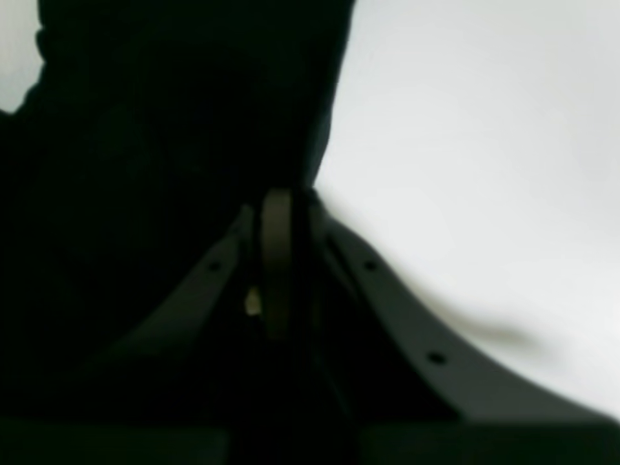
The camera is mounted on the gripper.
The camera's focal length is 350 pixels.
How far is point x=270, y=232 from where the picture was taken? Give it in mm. 102 mm.
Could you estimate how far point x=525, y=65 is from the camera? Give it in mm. 116 mm.
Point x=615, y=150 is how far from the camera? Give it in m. 0.110 m.
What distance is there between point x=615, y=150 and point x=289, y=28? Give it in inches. 4.5 in.
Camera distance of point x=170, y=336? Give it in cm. 6.0 cm.
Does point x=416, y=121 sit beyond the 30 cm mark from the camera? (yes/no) No.
